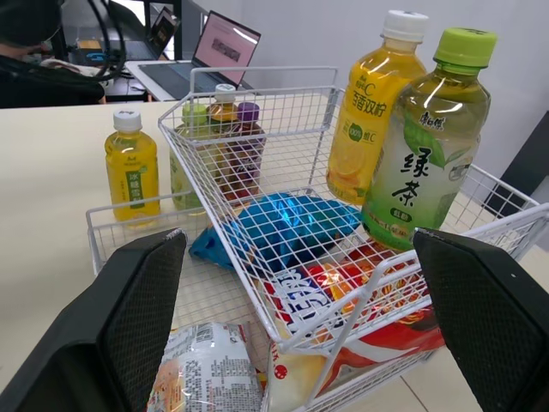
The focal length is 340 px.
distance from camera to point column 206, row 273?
38.7 cm
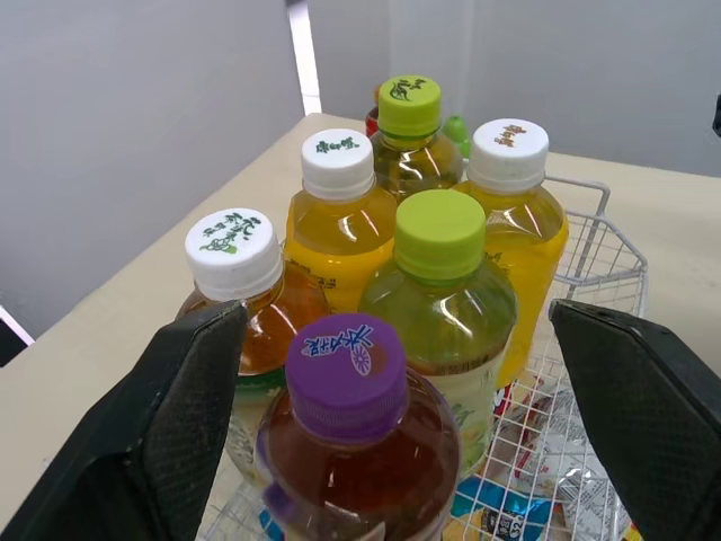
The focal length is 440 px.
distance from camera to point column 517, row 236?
19.5 cm
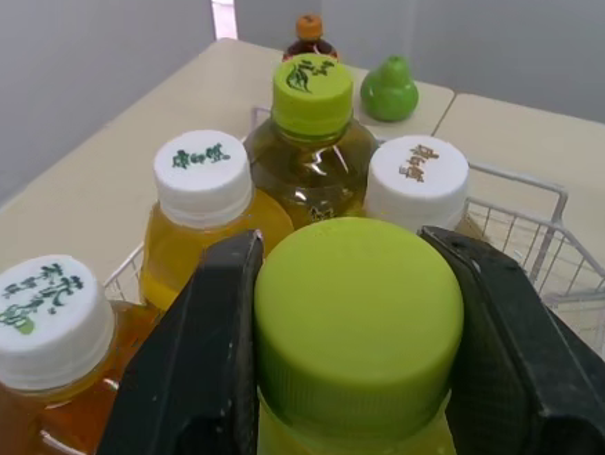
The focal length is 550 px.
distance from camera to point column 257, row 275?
8.4 cm
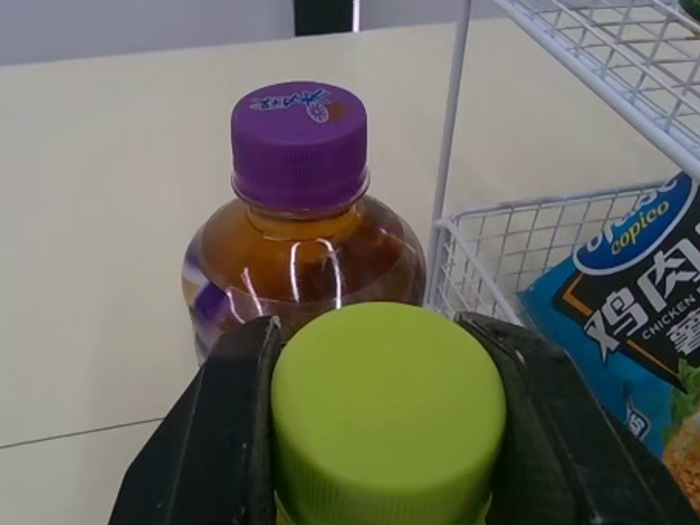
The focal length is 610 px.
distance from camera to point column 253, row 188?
12.9 cm
